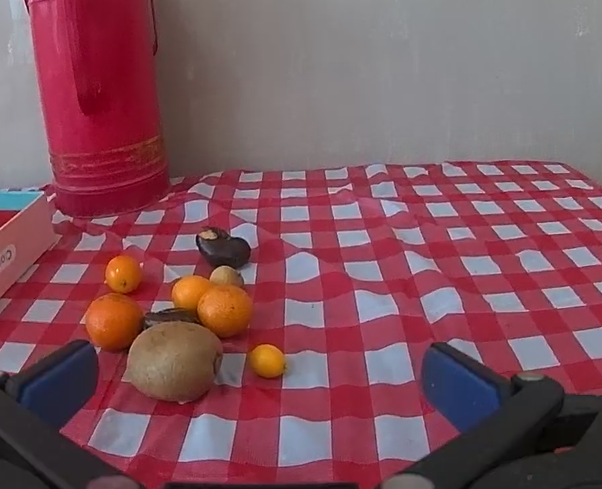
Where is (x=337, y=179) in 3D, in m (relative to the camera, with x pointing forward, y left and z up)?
(0.632, -0.047, 0.082)

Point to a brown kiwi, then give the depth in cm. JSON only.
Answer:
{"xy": [175, 361], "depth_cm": 27.8}

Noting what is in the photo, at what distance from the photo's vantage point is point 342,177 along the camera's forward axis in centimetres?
63.8

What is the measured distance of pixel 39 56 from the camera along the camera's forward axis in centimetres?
48.2

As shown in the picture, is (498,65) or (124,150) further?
(498,65)

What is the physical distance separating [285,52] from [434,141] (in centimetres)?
24.3

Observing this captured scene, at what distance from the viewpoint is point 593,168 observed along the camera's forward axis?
0.711 meters

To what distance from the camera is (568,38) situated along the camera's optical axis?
0.622 meters

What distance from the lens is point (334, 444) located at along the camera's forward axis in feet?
0.858

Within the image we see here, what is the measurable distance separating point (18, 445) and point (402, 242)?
0.429 meters

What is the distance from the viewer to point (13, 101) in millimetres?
633

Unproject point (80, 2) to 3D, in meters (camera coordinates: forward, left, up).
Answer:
(0.420, 0.215, 0.241)

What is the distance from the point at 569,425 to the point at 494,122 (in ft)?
2.210

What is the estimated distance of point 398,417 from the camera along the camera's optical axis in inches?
10.91

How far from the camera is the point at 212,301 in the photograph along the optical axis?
34.1 cm

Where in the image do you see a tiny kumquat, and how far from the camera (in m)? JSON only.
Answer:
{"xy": [266, 361], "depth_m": 0.308}

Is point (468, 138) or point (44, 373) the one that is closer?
point (44, 373)

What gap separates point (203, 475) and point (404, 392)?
131 mm

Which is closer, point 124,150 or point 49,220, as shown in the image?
point 49,220
